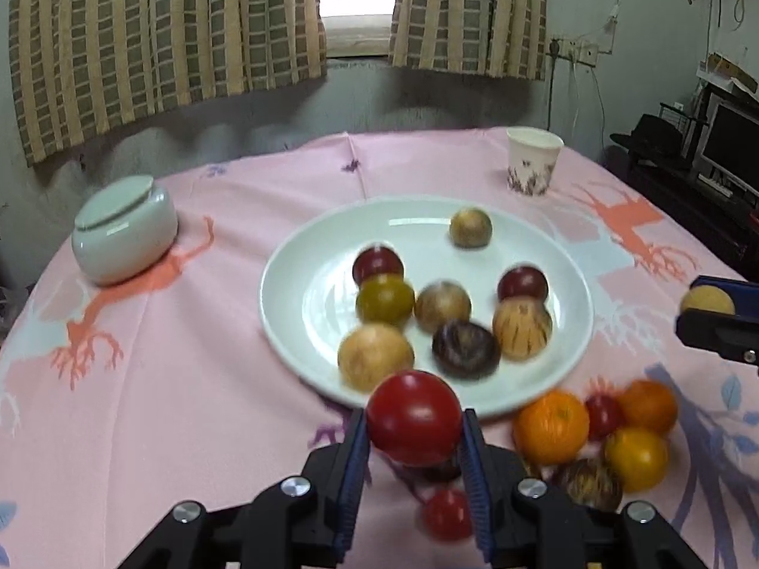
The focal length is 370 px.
To guard the paper cup against a sideways collision with the red tomato seen at (414,427), on which side of the paper cup should a bumper go, right or left?
a. right
b. left
b.
If a list named the paper cup as the compact one and the red tomato seen at (414,427) as the bulky one, would the list contain an error?
a. yes
b. no
a.
A robot must accept the correct claim about distance to the camera. Which does it accept: the paper cup is nearer or the red tomato seen at (414,427) is nearer?
a. the red tomato is nearer
b. the paper cup is nearer
a.
If the image is rotated 180 degrees, which side of the white lidded jar does the paper cup end up on: right or left?
a. right
b. left
b.
Cropping in from just one edge, from which edge, top or bottom, would the paper cup survive longer than the red tomato seen at (414,427)?
a. bottom
b. top
a.
If the arm is centered on the red tomato seen at (414,427) and needs to be centered on the white lidded jar, does it move left or right in the camera view?
a. left
b. right
a.
